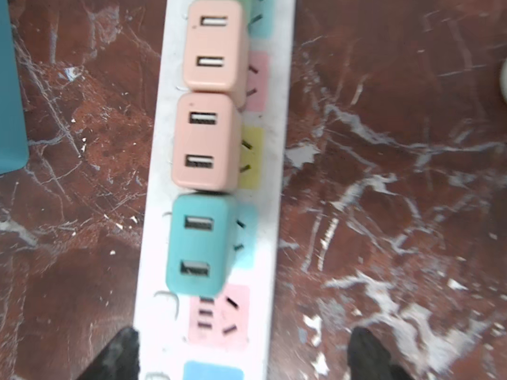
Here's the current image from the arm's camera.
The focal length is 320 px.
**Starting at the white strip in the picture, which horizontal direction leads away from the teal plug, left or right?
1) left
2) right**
2)

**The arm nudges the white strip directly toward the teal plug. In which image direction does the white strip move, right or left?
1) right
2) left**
2)

